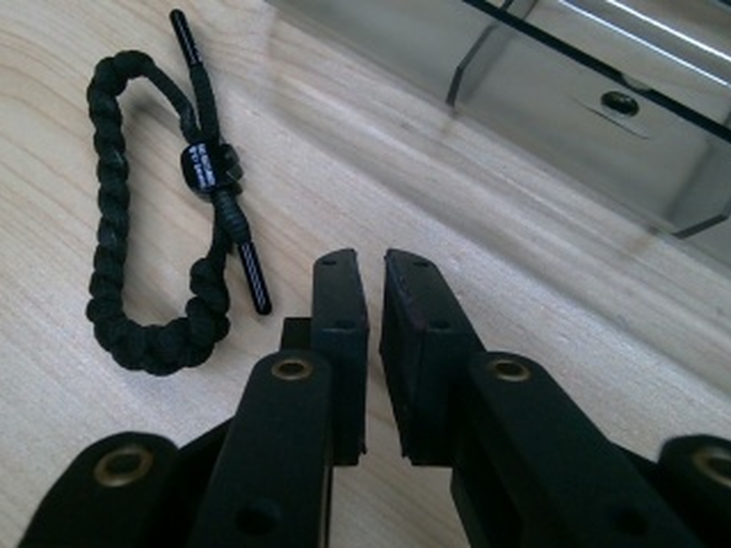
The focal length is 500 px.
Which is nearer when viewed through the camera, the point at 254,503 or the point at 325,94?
the point at 254,503

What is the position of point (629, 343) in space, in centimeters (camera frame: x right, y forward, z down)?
(6.2, 12.2, 1.6)

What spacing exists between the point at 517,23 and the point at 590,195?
5.1cm

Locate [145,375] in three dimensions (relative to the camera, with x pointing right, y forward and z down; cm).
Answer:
(-5.5, 12.0, 2.5)

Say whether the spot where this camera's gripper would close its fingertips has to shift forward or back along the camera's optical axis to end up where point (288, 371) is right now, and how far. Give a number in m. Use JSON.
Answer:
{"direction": "back", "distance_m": 0.043}

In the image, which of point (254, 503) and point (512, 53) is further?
point (512, 53)

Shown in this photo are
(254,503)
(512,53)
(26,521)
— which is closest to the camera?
(254,503)

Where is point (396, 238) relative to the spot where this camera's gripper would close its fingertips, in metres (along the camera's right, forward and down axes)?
(0.007, 0.014, -0.015)

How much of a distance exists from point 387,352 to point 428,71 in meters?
0.08

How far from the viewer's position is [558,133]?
131 mm

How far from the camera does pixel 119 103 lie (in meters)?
0.13

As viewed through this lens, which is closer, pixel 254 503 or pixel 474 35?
pixel 254 503

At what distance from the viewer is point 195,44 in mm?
136

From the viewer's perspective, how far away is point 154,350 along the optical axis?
10.4 centimetres

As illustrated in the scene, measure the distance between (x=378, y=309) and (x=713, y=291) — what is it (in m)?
0.08

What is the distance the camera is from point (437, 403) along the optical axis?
3.02 inches

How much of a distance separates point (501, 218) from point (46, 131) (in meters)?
0.13

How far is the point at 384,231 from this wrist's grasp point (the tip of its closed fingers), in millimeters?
22

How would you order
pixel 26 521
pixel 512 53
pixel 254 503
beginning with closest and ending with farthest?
pixel 254 503 < pixel 26 521 < pixel 512 53

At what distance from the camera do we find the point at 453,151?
0.13m

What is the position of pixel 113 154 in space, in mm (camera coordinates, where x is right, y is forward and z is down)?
(-65, 122, -31)

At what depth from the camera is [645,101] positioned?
0.13 m

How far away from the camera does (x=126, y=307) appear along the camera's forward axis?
0.403 ft

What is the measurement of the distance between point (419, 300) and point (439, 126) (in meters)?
0.07

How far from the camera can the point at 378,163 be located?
0.13 meters

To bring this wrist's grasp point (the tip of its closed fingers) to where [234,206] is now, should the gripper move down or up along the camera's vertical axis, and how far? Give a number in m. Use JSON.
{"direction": "up", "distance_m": 0.023}

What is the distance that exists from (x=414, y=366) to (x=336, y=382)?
0.48 inches
